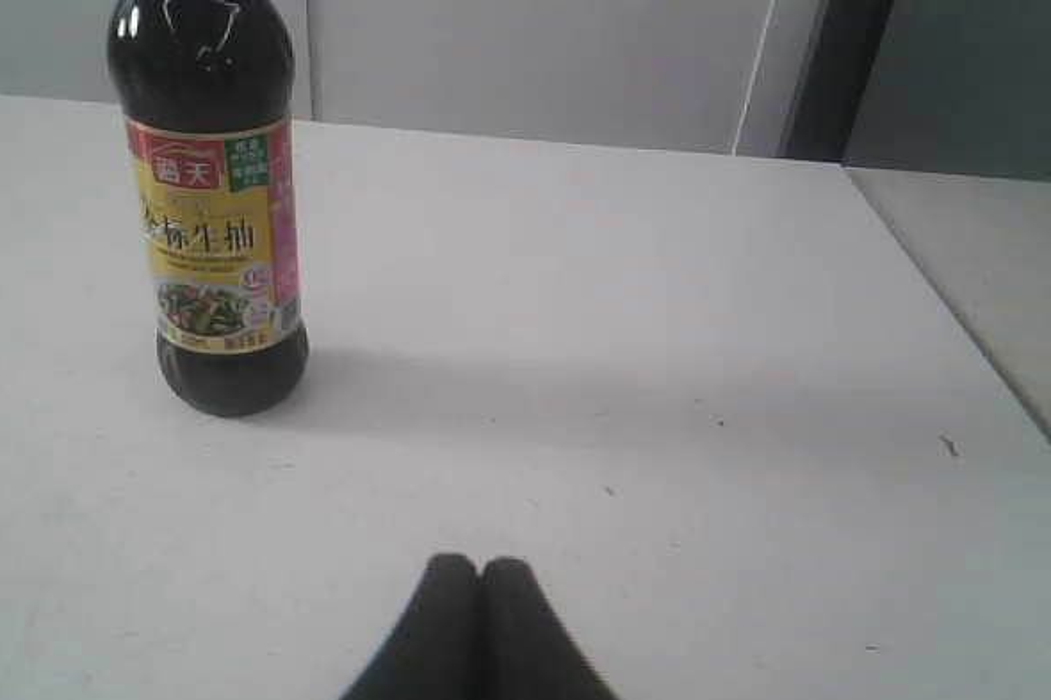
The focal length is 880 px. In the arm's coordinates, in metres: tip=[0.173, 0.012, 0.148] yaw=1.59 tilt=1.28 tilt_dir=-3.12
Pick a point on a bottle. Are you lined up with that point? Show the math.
Bottle: pixel (209, 214)
Spot straight below the gripper: below the picture
Offset right in the picture ≈ -0.099 m
Offset up in the picture ≈ 0.229 m
Picture right, in the arm's axes = (cos(yaw), sin(yaw)) = (cos(1.59), sin(1.59)) = (-0.019, 1.000)
Picture up, in the arm's axes = (-sin(yaw), cos(yaw)) = (-1.000, -0.019)
Move = offset right × picture right + offset up × picture up = -0.099 × (-0.019, 1.000) + 0.229 × (-1.000, -0.019) = (-0.227, -0.103) m
Target = tip + move = (0.173, 0.012) + (-0.227, -0.103) = (-0.054, -0.091) m
Length of the move = √((-0.227)² + (-0.103)²) = 0.249 m
Lined up (within 0.02 m)? 0.249 ≥ 0.02, so no
